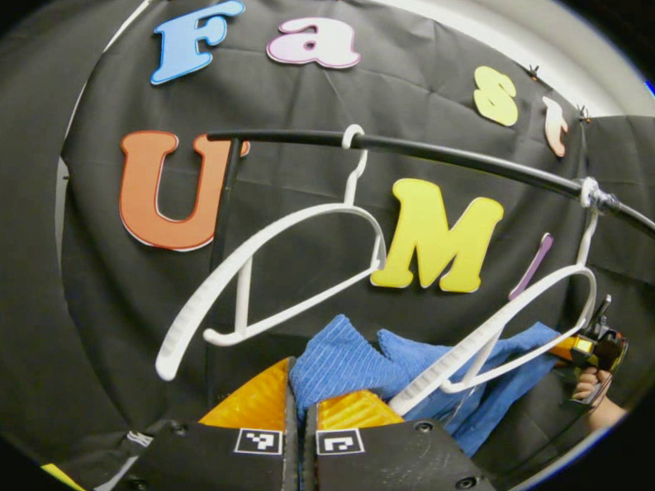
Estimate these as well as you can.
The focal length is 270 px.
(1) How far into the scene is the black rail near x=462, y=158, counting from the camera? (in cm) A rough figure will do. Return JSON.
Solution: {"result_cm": 19}
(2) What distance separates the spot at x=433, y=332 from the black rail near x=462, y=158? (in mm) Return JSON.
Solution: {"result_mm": 619}
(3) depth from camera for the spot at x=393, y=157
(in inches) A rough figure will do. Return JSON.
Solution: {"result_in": 20}
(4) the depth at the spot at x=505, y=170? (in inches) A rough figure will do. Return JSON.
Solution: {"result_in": 7}
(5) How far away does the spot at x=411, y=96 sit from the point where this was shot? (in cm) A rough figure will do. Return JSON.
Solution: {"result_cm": 49}
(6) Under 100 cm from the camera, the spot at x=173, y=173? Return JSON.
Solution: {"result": true}
